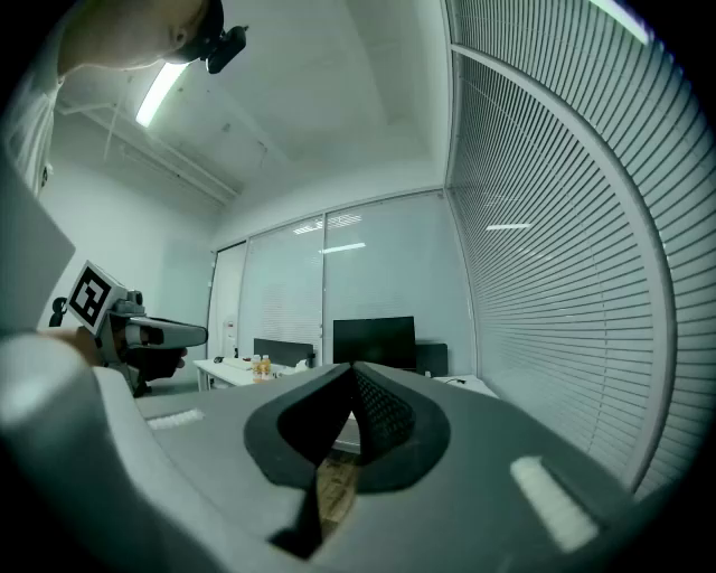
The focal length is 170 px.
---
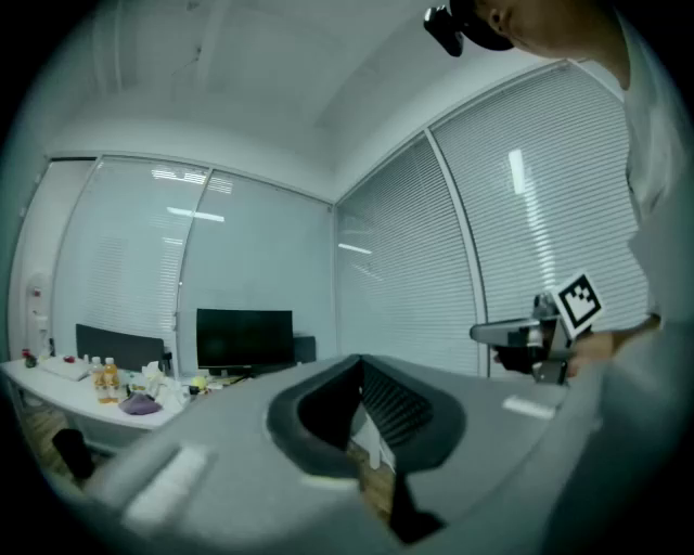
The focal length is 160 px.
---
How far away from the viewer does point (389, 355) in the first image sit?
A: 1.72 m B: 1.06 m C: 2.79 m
B
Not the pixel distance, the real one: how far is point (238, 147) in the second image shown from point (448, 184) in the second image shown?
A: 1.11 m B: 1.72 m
B
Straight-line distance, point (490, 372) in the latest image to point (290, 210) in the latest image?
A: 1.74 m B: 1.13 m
A
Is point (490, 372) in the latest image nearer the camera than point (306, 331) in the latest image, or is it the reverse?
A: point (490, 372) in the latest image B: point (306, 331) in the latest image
A
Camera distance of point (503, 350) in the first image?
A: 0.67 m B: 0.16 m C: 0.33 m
A
